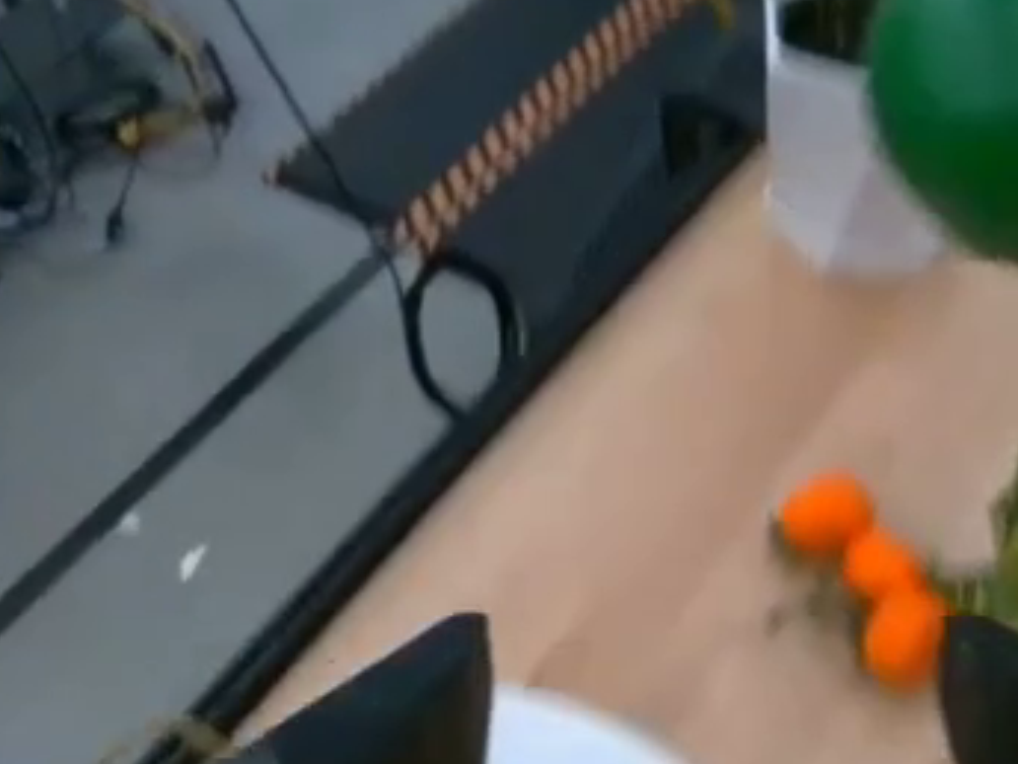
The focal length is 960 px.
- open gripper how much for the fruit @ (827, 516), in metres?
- 0.047 metres
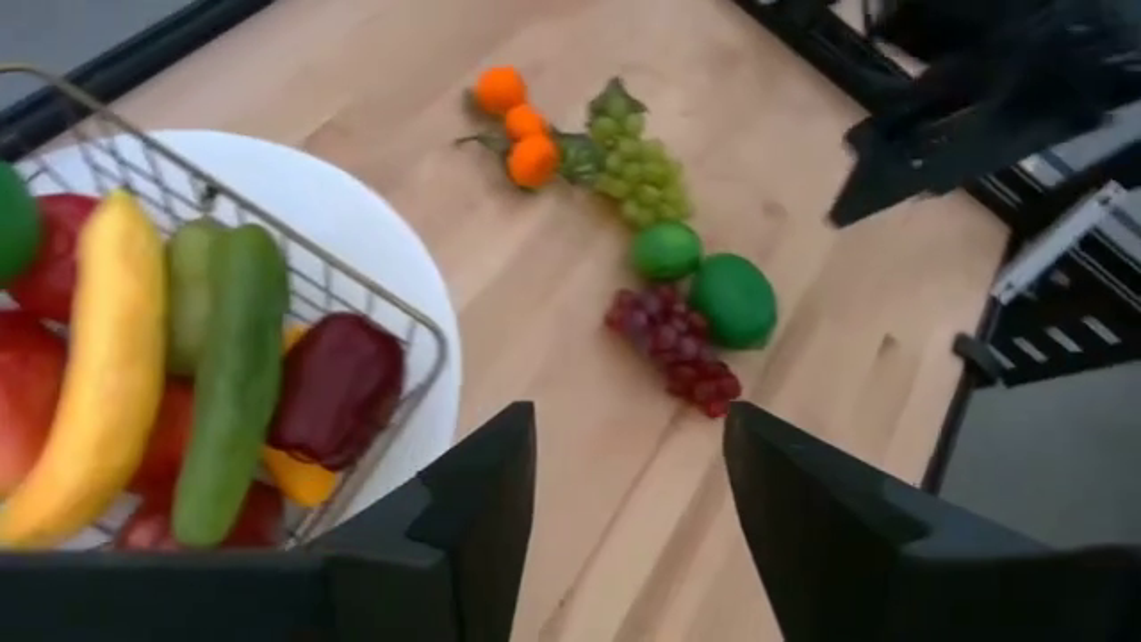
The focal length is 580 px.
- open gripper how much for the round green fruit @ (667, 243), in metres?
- 0.058 metres
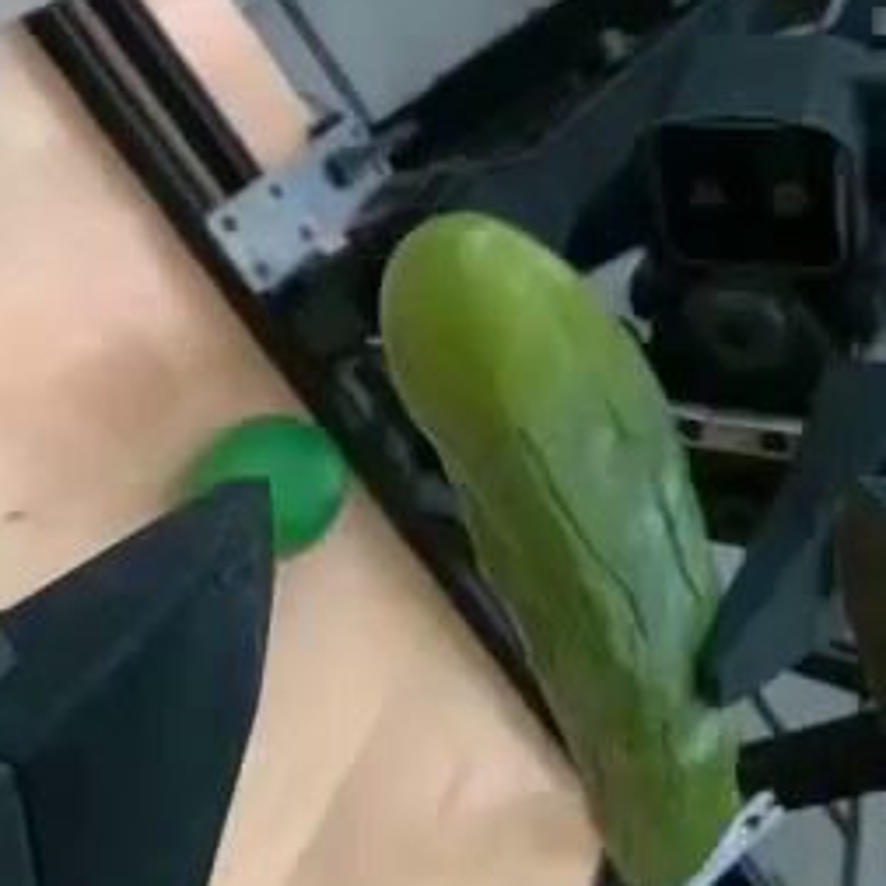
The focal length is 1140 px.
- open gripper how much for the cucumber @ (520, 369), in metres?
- 0.038 metres
